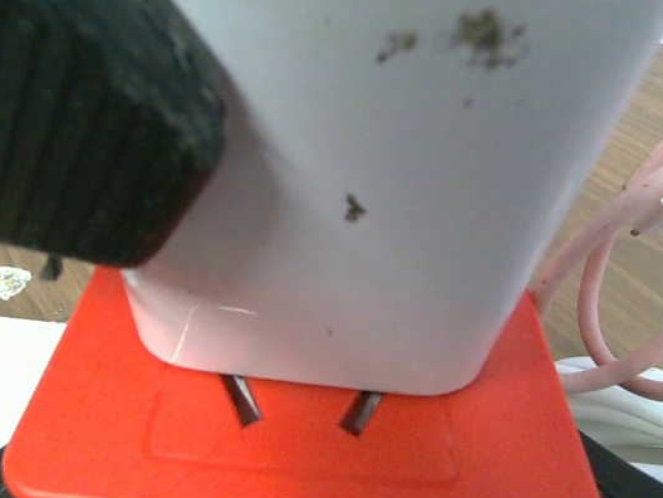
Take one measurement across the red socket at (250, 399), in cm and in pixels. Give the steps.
True span ≈ 5.6 cm
Endpoints: (32, 399), (566, 399)
Span in pixels = 566 - 32 = 534 px
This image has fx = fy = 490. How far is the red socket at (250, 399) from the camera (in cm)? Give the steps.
Distance = focal length * true span / span in pixels = 490 * 5.6 / 534 = 5.1 cm
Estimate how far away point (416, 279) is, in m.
0.041
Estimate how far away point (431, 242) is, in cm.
3.8
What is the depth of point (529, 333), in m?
0.060
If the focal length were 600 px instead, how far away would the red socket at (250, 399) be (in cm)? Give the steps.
Distance = focal length * true span / span in pixels = 600 * 5.6 / 534 = 6.3 cm
